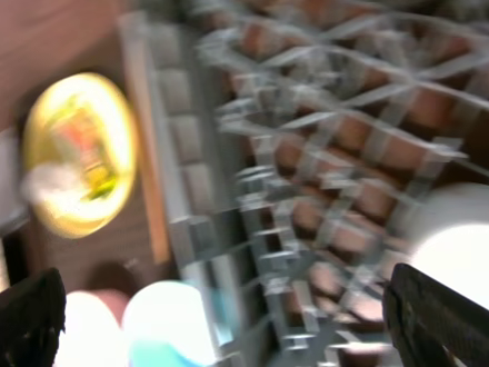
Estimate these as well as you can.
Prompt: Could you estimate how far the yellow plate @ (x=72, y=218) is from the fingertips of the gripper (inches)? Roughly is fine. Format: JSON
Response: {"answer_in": 15}

